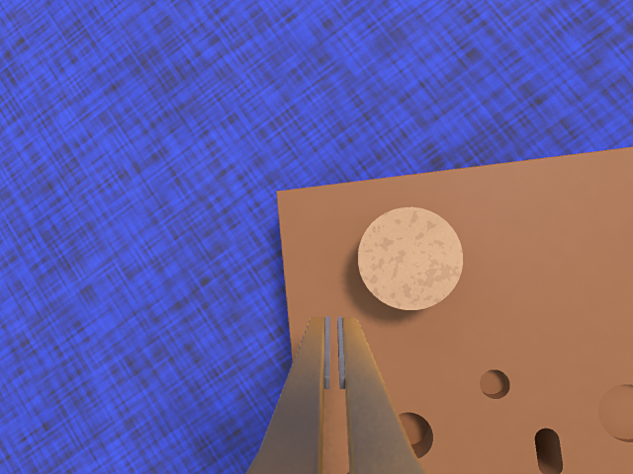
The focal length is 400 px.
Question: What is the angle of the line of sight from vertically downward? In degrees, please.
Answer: 8

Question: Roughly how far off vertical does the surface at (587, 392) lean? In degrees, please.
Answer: 90

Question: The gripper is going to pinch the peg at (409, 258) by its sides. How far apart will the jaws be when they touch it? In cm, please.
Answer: 4.1

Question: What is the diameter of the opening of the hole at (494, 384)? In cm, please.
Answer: 1.3

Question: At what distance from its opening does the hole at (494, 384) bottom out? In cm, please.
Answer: 0.7

